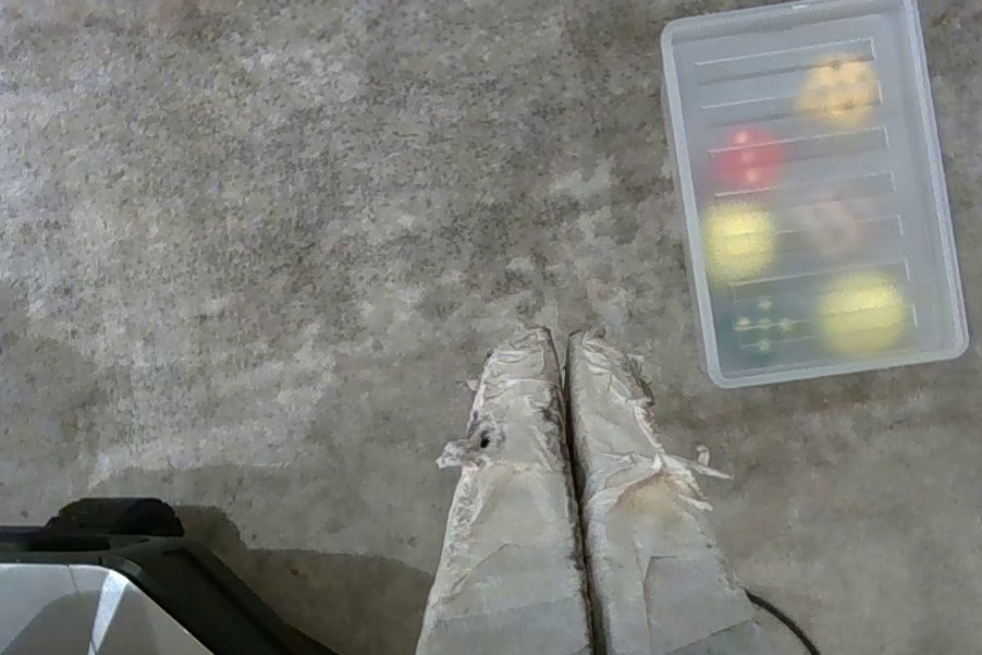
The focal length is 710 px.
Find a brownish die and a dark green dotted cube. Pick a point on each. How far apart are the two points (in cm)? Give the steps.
Brownish die: pixel (834, 223), depth ≈ 52.9 cm
Dark green dotted cube: pixel (763, 324), depth ≈ 53.1 cm
Gap across the image ≈ 9.3 cm
Depth gap = 53.1 - 52.9 = 0.2 cm
Straight-line distance = √(gap across the image² + depth gap²) = √(9.3² + 0.2²) = 9.3 cm
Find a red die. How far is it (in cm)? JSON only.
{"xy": [747, 159], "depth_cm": 53.2}
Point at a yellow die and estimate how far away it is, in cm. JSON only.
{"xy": [836, 93], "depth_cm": 52.7}
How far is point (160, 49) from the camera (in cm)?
62.1
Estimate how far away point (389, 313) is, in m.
0.606
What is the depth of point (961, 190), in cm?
57.6
